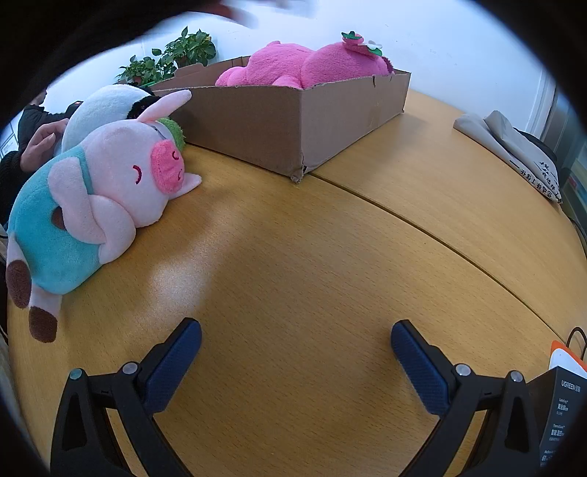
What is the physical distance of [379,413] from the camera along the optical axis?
0.285ft

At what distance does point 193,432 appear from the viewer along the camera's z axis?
0.259 ft

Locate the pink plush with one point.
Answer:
(305, 64)

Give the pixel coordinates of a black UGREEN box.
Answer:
(558, 418)

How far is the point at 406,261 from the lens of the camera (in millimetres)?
141

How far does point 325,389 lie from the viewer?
97 millimetres

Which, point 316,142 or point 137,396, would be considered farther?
point 316,142

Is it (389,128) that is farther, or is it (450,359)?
(389,128)

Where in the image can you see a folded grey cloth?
(514, 147)

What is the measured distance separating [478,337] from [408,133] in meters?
0.305

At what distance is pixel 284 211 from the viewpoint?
16.8cm

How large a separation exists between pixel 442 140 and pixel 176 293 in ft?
1.375

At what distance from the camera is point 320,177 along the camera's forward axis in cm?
19.7

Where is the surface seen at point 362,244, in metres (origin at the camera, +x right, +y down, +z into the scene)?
(0.046, -0.007, 0.150)

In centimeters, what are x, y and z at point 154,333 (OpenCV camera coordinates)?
(-8.4, 4.8, 11.1)

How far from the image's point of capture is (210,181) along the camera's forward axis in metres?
0.197

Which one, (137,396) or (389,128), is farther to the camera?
(389,128)

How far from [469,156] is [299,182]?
308 mm

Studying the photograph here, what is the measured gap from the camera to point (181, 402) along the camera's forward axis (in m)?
0.089

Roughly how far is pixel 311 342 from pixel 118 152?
0.563 ft
